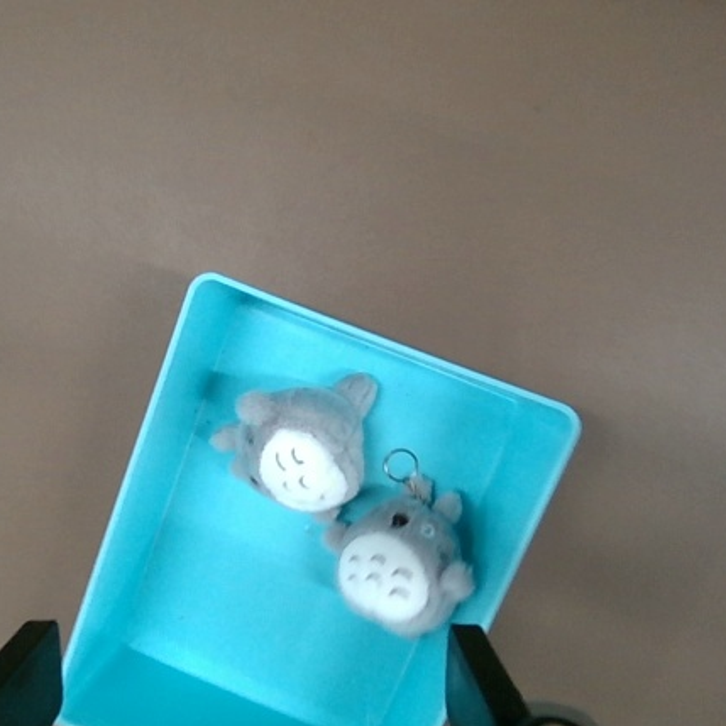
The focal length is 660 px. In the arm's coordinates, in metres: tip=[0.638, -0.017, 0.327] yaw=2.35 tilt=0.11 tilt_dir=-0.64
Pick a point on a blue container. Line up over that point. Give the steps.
Blue container: at (219, 667)
Going straight down, the gripper lands at: (323, 466)
Offset right in the image ~ -0.094 m
Offset up in the image ~ -0.181 m
Image right, in the arm's axes = (cos(yaw), sin(yaw)) = (cos(2.35), sin(2.35)) = (-0.703, 0.711)
Image up, in the arm's axes = (-sin(yaw), cos(yaw)) = (-0.711, -0.703)
Move = offset right * image right + offset up * image up = -0.094 * (-0.703, 0.711) + (-0.181) * (-0.711, -0.703) = (0.195, 0.060) m
Goal = tip + move = (0.638, -0.017) + (0.195, 0.060) = (0.833, 0.043) m
Length of the move = sqrt(0.195**2 + 0.060**2) = 0.204 m
Already lined up (within 0.02 m)? 0.204 >= 0.02, so no
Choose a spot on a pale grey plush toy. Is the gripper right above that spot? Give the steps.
Pale grey plush toy: at (295, 440)
Going straight down, the gripper lands at: (323, 466)
Offset right in the image ~ -0.018 m
Offset up in the image ~ 0.018 m
Image right, in the arm's axes = (cos(yaw), sin(yaw)) = (cos(2.35), sin(2.35)) = (-0.703, 0.711)
Image up, in the arm's axes = (-sin(yaw), cos(yaw)) = (-0.711, -0.703)
Move = offset right * image right + offset up * image up = -0.018 * (-0.703, 0.711) + 0.018 * (-0.711, -0.703) = (0.000, -0.025) m
Goal = tip + move = (0.638, -0.017) + (0.000, -0.025) = (0.638, -0.042) m
Length of the move = sqrt(0.000**2 + (-0.025)**2) = 0.025 m
Lined up (within 0.02 m)? 0.025 >= 0.02, so no
